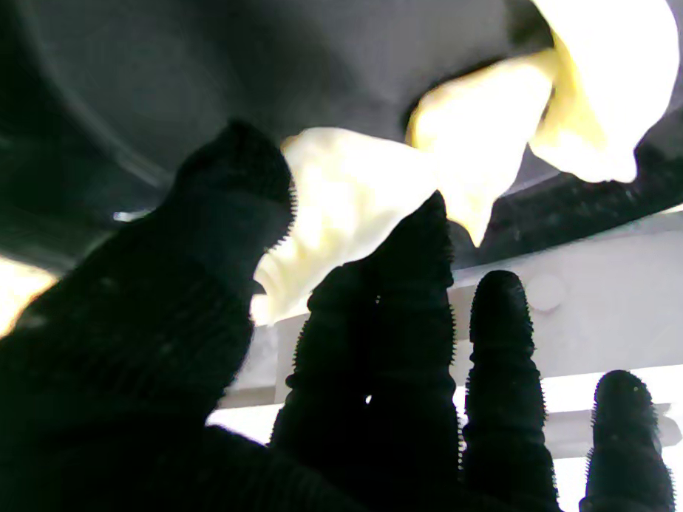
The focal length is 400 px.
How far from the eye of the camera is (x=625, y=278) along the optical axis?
1.110 feet

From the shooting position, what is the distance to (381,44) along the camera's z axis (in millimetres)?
97

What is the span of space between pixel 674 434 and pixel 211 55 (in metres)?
0.410

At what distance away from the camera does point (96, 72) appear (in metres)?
0.094

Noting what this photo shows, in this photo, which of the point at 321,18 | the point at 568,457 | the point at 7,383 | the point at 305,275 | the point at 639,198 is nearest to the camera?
the point at 7,383

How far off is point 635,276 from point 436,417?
0.330 m

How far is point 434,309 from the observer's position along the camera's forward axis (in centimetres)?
11.2

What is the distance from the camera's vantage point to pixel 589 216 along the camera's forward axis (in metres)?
0.182

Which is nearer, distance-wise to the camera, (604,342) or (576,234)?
(576,234)

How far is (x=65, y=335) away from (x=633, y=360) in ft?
1.311

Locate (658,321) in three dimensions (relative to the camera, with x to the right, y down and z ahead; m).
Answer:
(0.272, 0.057, 0.321)

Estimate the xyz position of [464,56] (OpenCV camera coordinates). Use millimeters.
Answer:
(33, -53, 104)

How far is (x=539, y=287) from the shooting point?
36.7 cm

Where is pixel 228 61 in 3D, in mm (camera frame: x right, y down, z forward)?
(-26, -45, 97)

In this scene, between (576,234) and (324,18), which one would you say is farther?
(576,234)

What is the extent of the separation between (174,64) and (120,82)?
0.045 feet

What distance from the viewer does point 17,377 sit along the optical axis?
50 mm

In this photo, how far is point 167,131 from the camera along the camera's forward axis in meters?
0.117

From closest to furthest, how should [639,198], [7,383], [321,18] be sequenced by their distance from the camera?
[7,383]
[321,18]
[639,198]

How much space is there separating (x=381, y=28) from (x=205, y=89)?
4.5 cm

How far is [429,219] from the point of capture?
11.9 cm

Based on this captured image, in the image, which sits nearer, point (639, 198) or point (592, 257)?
point (639, 198)

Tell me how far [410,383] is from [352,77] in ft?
0.272
